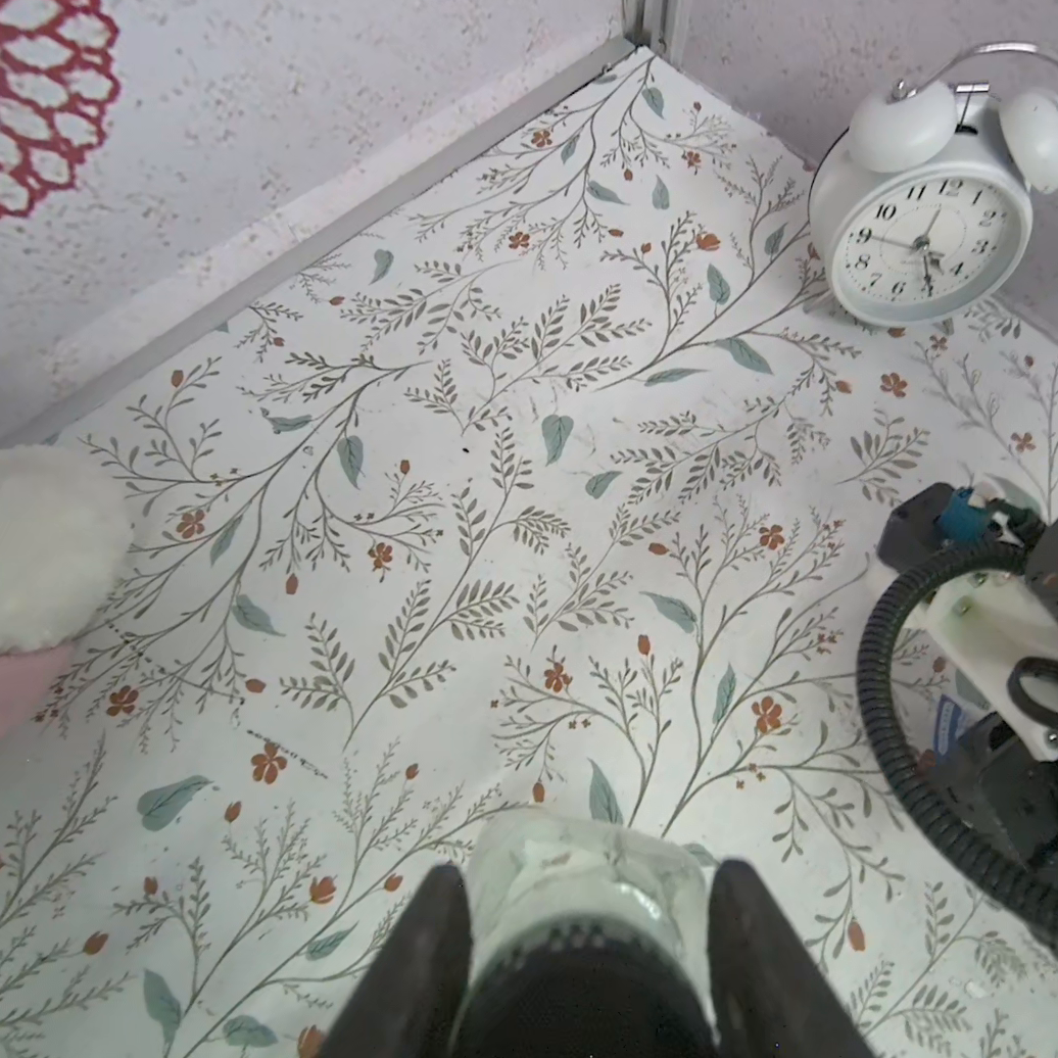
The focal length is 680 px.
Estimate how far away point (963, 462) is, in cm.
38.9
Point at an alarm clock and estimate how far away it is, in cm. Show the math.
Pixel: (923, 213)
Endpoints: (851, 124), (1029, 231)
Size in the image = √((1029 - 851)² + (231 - 124)²) = 208 px
Real size ≈ 11.1 cm
Depth = focal length · real size / size in the image = 680 · 11.1 / 208 = 36.3 cm
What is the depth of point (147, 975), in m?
0.288
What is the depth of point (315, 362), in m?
0.411
